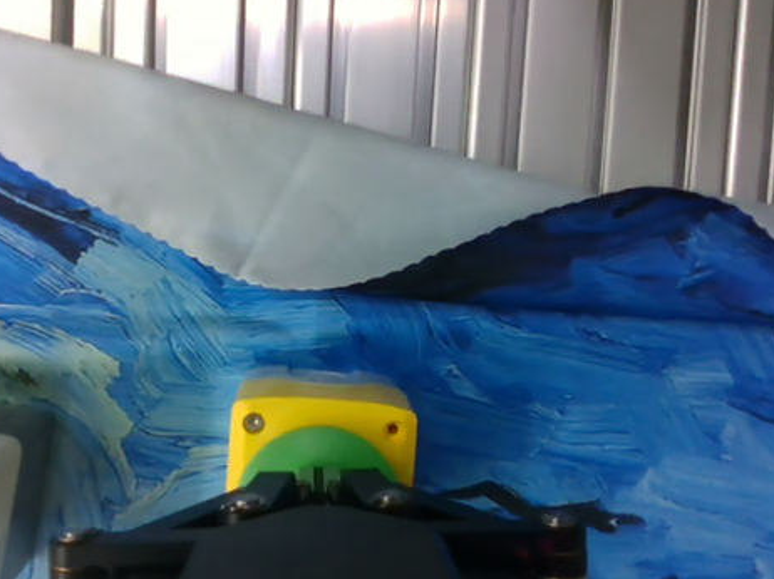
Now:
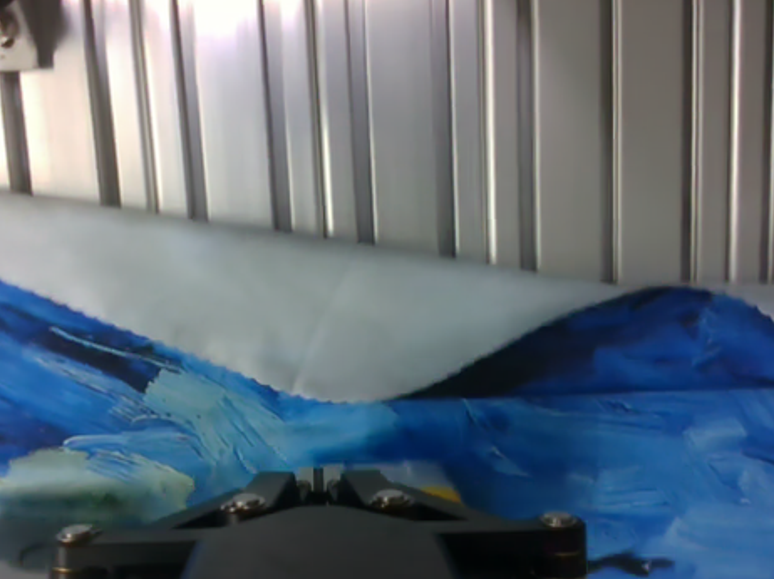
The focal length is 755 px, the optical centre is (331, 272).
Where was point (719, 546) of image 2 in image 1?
[695, 506]
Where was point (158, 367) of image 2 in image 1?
[93, 236]
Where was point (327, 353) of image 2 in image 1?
[280, 238]
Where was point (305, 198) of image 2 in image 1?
[273, 67]
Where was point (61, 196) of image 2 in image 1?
[8, 30]
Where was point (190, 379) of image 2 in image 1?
[127, 253]
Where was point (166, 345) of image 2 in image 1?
[104, 212]
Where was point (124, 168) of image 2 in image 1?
[81, 12]
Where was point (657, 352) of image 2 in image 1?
[640, 269]
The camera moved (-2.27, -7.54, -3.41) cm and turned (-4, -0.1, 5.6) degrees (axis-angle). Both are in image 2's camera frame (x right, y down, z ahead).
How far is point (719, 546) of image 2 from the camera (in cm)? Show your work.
Match in image 1: (695, 506)
Lens distortion: small
Without the rotation = (695, 506) rotated by (4, 0.1, -5.6) degrees = (709, 414)
Disparity in y = 414 - 546 = -132 px
Pixels from centre = 414 - 272 = 142 px
Depth = (focal length × move down - pixels from centre × move ahead) / disparity = (755 × (-7.54) - 142 × (-3.41)) / (-132) = (-5692.7 - (-484.22)) / (-132) = -5208.48 / (-132) = 39.5 cm
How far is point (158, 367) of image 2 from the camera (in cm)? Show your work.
Match in image 1: (93, 236)
Lens distortion: small
Without the rotation = (93, 236) rotated by (4, 0.1, -5.6) degrees = (88, 207)
Disparity in y = 207 - 367 = -160 px
Pixels from centre = 207 - 272 = -65 px
Depth = (focal length × move down - pixels from centre × move ahead) / disparity = (755 × (-7.54) - (-65) × (-3.41)) / (-160) = (-5692.7 - 221.65) / (-160) = -5914.35 / (-160) = 37.0 cm
